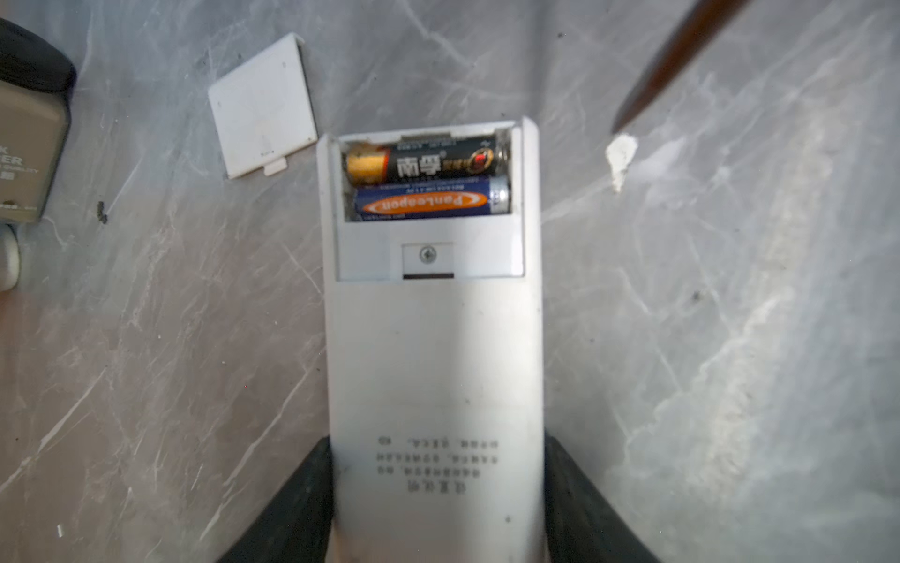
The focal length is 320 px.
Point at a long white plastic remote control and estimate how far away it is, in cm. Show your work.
Pixel: (434, 371)
Opposite edges: (326, 350), (542, 340)
Size in the image = sqrt((542 - 326)^2 + (350 - 340)^2) = 216 px
Physical size: about 5.8 cm
Distance = focal length * physical size / size in the image = 320 * 5.8 / 216 = 8.6 cm
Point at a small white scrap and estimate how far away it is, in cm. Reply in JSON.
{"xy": [621, 156], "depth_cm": 8.5}
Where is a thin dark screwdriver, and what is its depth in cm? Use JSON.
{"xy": [667, 59], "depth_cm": 8.0}
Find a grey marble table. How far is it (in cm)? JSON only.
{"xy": [170, 341], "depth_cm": 16.7}
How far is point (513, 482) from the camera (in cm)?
8.1
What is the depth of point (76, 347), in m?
0.21
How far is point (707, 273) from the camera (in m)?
0.08
